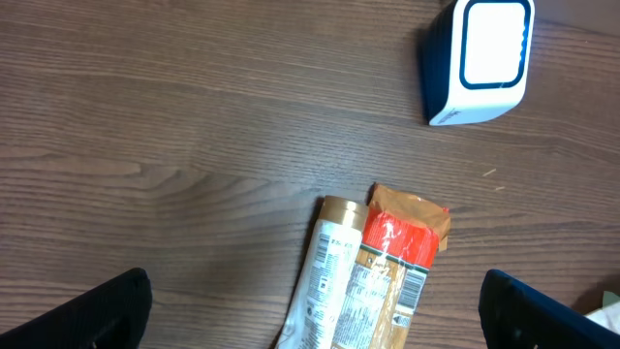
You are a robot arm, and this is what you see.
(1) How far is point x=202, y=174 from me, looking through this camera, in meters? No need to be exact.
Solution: 0.33 m.
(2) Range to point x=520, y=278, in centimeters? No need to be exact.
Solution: 38 cm.
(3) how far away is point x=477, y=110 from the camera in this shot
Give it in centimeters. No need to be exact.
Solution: 33 cm.
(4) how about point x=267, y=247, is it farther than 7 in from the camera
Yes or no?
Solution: Yes.
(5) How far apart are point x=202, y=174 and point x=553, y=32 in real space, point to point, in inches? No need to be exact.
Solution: 19 in.
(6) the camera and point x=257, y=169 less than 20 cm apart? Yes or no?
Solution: No.
